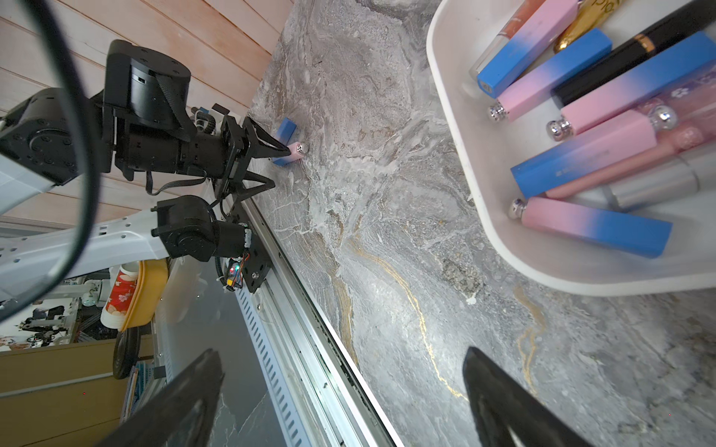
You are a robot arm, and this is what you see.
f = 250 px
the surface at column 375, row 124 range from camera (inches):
13.2
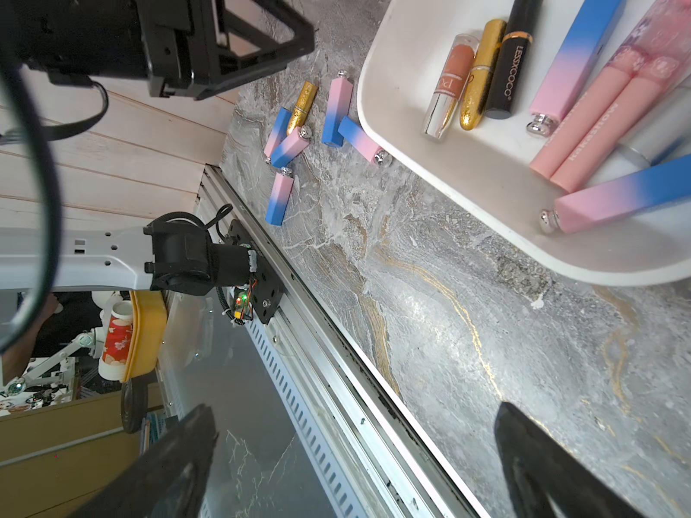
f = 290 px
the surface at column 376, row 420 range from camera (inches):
11.8
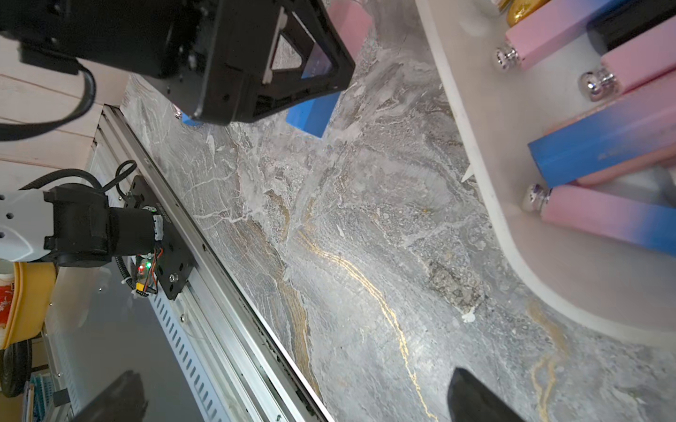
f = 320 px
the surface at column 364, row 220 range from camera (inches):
10.6
